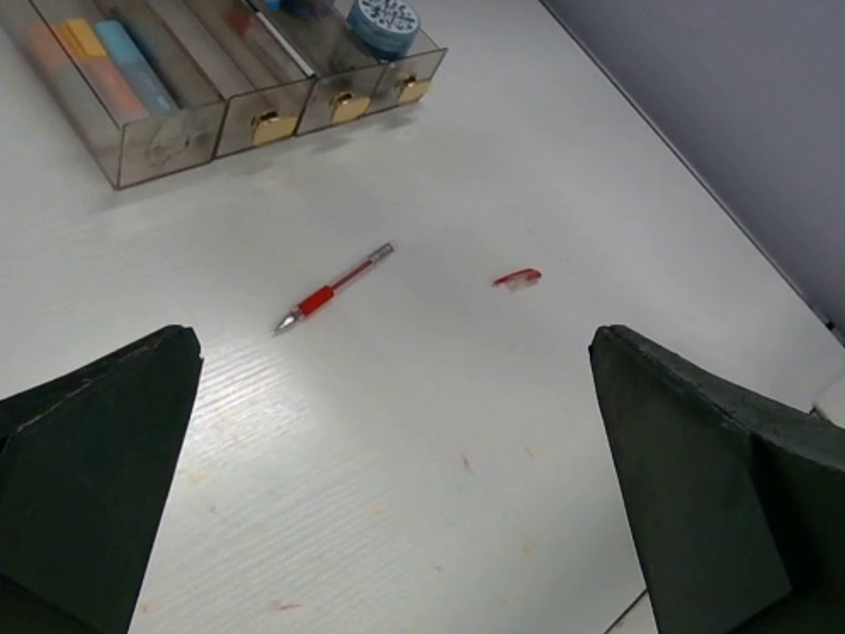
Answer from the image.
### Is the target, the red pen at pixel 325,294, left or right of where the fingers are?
left

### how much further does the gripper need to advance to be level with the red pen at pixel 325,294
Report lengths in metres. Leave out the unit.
0.207

